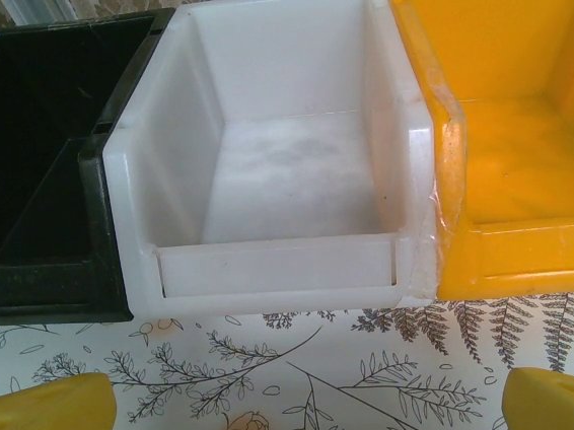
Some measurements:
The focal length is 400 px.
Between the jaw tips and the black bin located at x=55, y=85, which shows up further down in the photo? the jaw tips
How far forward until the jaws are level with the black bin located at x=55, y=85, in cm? 21.3 cm
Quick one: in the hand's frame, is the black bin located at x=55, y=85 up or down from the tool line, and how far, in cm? up 5.3 cm
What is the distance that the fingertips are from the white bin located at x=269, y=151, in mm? 196 mm
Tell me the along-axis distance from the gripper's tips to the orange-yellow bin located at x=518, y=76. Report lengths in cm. 20.9 cm
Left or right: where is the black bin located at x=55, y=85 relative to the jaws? left
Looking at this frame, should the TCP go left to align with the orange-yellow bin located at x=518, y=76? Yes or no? no
